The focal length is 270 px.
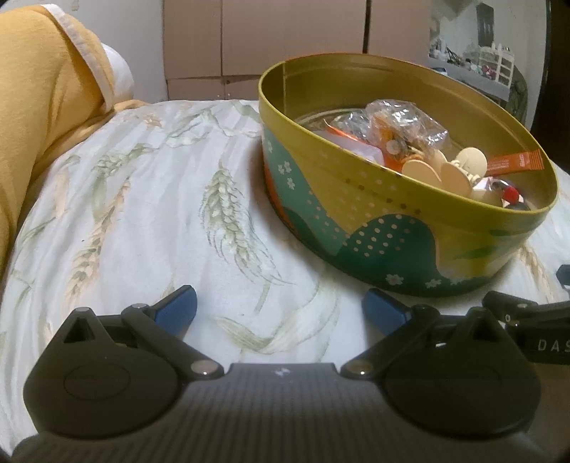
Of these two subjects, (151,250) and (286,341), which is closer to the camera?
(286,341)

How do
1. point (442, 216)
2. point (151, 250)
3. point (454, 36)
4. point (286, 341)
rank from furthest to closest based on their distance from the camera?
point (454, 36)
point (151, 250)
point (286, 341)
point (442, 216)

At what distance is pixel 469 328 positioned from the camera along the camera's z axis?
0.069 meters

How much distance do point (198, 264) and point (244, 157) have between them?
0.113m

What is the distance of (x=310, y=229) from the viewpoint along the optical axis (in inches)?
6.59

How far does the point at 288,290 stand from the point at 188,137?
198 mm

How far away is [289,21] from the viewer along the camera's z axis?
3.749 ft

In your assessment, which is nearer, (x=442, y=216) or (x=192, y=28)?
(x=442, y=216)

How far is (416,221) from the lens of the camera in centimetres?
11.6

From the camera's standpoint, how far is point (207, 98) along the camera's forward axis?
150.6 cm

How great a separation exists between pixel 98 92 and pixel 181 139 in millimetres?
216

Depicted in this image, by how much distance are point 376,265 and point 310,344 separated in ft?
0.195

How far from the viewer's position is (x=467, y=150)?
0.487ft

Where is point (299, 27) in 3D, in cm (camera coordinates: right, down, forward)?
(9.2, -109.2, 116.3)

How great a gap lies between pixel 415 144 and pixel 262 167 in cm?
12.7

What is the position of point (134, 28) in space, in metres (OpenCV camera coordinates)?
(-0.808, -1.079, 0.972)

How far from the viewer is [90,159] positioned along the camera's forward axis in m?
0.237

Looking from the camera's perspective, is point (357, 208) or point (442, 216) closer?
point (442, 216)

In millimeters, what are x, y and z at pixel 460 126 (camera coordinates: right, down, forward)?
(227, -127, 266)

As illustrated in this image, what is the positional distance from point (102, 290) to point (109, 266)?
0.061 feet

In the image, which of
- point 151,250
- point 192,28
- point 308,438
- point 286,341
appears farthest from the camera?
point 192,28

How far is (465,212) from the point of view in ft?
0.334

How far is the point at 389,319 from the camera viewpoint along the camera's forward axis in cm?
11.1
